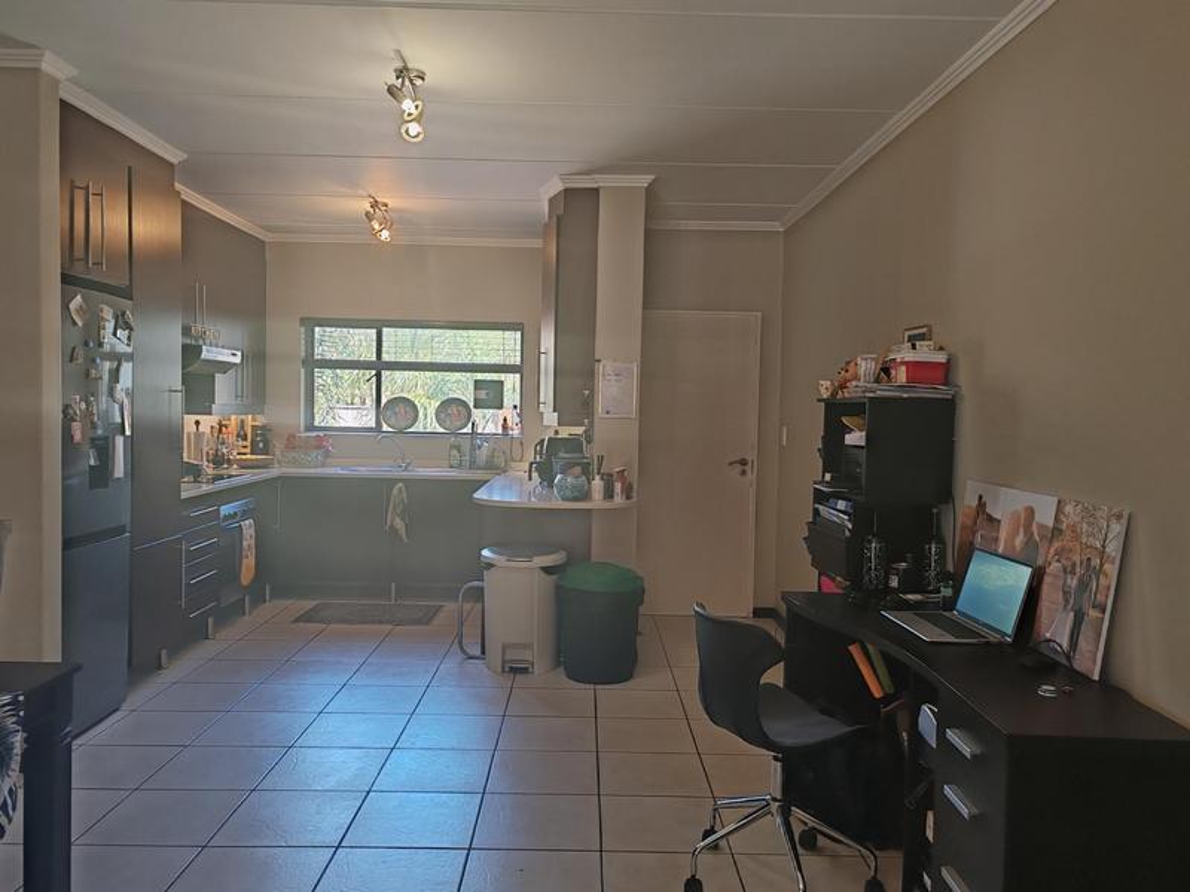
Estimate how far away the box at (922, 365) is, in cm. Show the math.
Edge pixels: (889, 367), (950, 368)
Real span ≈ 21.9 cm
Span in the image = √((950 − 889)² + (368 − 367)²) = 61 px
Focal length ≈ 930 px
Distance = focal length × real span / span in the image = 930 × 21.9 / 61 = 333.9 cm
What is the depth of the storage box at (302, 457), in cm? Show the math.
Edge pixels: (276, 457), (328, 458)
Real span ≈ 37.4 cm
Span in the image = √((328 − 276)² + (458 − 457)²) = 52 px
Distance = focal length × real span / span in the image = 930 × 37.4 / 52 = 668.9 cm
